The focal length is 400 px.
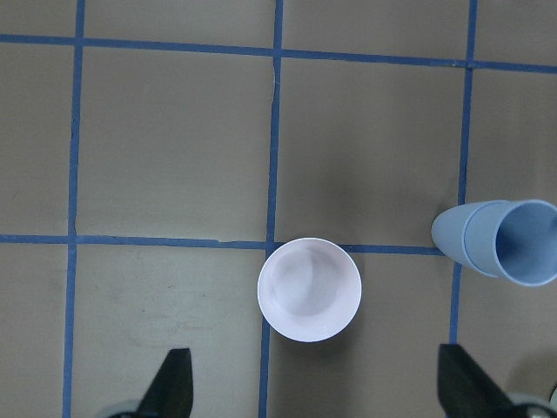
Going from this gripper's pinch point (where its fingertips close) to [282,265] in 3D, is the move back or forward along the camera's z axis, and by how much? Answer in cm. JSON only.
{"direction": "forward", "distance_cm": 34.4}

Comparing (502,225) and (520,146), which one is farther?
(520,146)

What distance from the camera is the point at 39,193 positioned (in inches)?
19.22

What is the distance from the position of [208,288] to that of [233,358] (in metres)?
0.093

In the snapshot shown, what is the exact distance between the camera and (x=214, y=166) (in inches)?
19.61

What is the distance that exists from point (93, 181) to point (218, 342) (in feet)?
0.822

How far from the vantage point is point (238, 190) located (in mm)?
500

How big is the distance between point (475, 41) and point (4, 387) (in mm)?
730

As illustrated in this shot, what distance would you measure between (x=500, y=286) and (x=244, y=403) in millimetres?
360

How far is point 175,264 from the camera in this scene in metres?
0.498

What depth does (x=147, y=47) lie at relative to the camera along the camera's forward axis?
491 millimetres

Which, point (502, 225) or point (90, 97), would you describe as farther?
point (90, 97)

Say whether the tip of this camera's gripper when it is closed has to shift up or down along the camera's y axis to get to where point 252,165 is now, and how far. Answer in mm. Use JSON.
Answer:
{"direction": "up", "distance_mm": 111}

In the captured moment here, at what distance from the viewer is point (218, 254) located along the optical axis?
1.642ft

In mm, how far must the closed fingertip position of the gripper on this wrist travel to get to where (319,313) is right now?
352

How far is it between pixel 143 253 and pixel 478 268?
1.249ft

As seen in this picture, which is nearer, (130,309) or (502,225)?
(502,225)

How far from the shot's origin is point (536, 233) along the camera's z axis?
408 millimetres

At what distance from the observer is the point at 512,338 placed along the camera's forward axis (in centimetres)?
52.2

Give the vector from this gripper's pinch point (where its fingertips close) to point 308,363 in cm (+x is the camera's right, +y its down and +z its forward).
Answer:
(2.1, 13.8, 34.8)

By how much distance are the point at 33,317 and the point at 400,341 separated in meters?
0.458

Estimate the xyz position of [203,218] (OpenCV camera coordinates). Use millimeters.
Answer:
(-98, 12, 499)

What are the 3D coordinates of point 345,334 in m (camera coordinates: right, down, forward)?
(0.081, 0.160, 0.510)

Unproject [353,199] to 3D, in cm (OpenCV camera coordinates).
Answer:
(9.0, -1.1, 50.8)

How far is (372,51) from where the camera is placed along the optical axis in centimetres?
50.5
